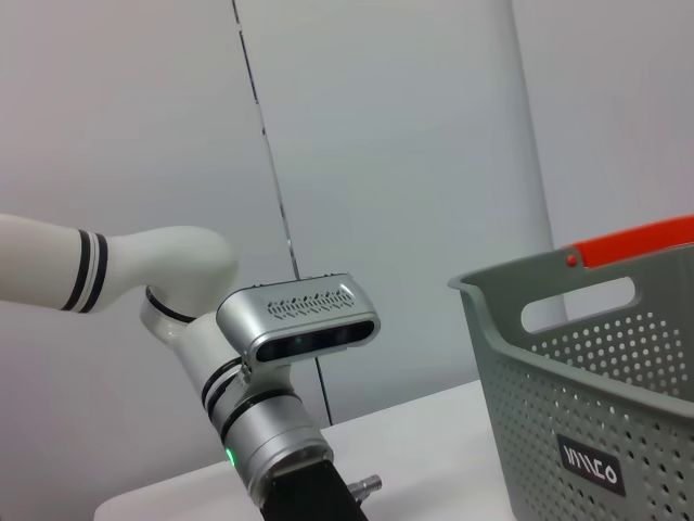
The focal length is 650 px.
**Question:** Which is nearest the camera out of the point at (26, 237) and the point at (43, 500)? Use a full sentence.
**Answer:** Comparing the point at (26, 237) and the point at (43, 500), the smaller distance from the camera belongs to the point at (26, 237).

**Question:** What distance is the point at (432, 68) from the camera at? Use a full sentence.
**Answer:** The depth of the point at (432, 68) is 87.7 cm.

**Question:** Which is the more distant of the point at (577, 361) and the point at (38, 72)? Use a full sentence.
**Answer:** Depth comparison of the point at (577, 361) and the point at (38, 72): the farther is the point at (38, 72).

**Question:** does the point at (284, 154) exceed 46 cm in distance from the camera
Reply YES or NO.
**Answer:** YES

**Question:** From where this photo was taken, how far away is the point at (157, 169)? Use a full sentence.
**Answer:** The range from the camera to the point at (157, 169) is 81.9 cm.

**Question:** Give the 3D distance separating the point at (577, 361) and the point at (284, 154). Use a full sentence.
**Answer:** The distance separating the point at (577, 361) and the point at (284, 154) is roughly 45.9 cm.

